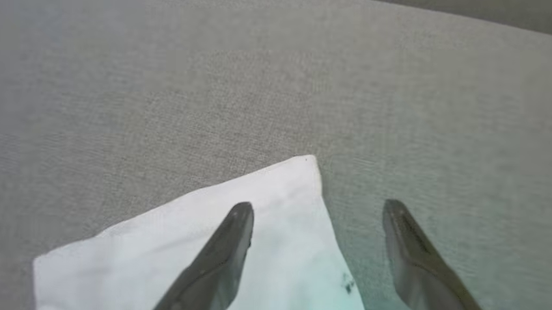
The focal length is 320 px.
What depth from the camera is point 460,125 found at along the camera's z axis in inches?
6.58

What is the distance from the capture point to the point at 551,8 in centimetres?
26.1

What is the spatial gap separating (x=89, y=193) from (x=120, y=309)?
71 mm

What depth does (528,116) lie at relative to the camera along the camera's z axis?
0.540ft

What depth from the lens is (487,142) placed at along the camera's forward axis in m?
0.16

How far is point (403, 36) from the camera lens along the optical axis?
0.20 m

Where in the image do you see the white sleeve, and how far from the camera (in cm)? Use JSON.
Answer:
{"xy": [280, 288], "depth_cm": 13.6}

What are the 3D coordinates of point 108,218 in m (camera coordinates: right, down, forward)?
(-0.086, 0.033, 0.173)

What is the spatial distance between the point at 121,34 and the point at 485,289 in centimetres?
26.6

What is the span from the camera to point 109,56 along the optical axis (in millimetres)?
226

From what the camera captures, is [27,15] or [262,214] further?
[27,15]

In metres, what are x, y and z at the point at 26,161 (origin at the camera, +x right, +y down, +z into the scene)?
(-0.143, 0.004, 0.198)

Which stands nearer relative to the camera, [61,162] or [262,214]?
[262,214]

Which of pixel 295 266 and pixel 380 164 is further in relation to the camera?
pixel 380 164

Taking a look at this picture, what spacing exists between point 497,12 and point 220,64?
25.2 centimetres

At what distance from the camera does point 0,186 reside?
194mm

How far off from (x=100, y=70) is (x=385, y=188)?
191mm

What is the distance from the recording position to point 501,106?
0.555ft
